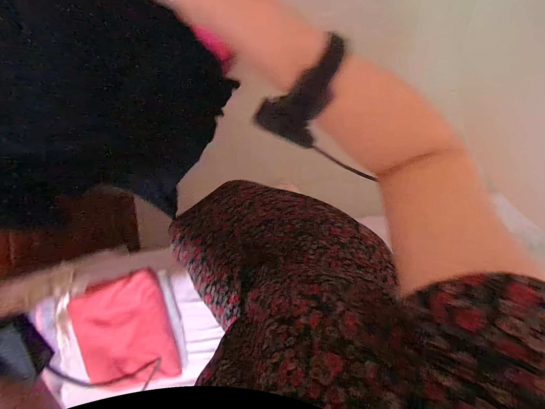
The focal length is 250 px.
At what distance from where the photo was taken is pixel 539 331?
0.123 metres

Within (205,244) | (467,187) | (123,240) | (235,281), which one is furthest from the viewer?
(123,240)

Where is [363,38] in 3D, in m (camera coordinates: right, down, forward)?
(0.559, -1.019, 1.517)

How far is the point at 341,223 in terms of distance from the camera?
1.783 feet

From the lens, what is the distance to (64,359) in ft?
2.425

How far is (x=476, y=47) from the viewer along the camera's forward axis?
2.978 ft

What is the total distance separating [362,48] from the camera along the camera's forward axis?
1.504 metres

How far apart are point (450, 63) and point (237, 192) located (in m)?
1.004

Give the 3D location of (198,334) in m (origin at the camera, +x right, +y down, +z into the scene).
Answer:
(-0.210, 0.368, 0.699)

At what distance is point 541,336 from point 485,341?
2.3 cm

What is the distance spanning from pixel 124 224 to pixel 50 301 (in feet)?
1.586

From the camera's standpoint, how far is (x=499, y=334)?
0.129 metres

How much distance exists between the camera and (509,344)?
0.125m

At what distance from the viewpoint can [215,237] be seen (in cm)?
64.0

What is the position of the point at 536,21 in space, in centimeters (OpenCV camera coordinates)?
(81.2, -56.3, 75.9)

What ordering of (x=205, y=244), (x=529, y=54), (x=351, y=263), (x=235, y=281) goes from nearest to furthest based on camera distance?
(x=351, y=263), (x=235, y=281), (x=205, y=244), (x=529, y=54)

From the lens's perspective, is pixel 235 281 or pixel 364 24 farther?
pixel 364 24

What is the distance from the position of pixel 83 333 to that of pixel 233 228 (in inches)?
18.90

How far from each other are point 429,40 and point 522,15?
0.688 meters

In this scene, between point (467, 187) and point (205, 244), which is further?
point (205, 244)

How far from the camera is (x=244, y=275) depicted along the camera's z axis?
56.3 centimetres

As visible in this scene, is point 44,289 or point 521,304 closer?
point 521,304

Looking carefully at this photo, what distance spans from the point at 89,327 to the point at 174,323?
0.712ft
